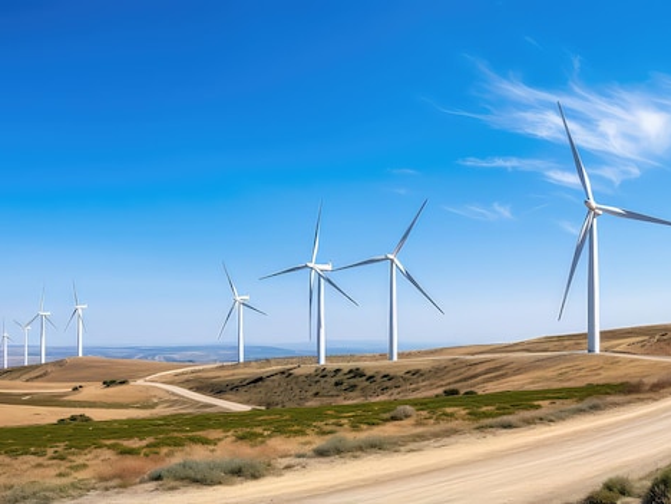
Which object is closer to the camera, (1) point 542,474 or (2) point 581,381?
(1) point 542,474

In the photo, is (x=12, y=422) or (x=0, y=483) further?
(x=12, y=422)

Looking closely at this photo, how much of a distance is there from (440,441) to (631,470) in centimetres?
1451

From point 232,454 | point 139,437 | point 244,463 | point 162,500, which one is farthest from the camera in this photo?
point 139,437

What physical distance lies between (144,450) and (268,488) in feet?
61.1

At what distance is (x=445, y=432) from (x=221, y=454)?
48.8ft

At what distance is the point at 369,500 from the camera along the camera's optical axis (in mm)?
25697

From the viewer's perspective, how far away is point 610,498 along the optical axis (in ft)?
71.2

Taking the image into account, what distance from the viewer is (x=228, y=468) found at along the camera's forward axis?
32.6m

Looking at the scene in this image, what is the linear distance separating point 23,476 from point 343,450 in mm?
17851

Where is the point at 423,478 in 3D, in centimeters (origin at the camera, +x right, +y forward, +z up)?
(407, 2956, -1043)

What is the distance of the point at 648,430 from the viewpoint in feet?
128

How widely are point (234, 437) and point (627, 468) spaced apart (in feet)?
98.9

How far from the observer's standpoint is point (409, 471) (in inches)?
1248

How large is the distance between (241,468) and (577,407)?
96.3ft

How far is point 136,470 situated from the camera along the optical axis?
35.7 meters

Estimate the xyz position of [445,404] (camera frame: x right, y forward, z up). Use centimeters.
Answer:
(1073, 6262, -1486)

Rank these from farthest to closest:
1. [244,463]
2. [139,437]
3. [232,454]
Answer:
[139,437] → [232,454] → [244,463]

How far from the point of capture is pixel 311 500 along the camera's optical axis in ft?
86.2

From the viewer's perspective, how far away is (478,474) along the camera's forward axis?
29706 mm

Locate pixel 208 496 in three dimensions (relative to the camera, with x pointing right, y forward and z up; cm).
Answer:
(-551, 2869, -1066)

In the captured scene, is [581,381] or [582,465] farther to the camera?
[581,381]

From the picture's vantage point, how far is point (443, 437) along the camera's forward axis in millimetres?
42648
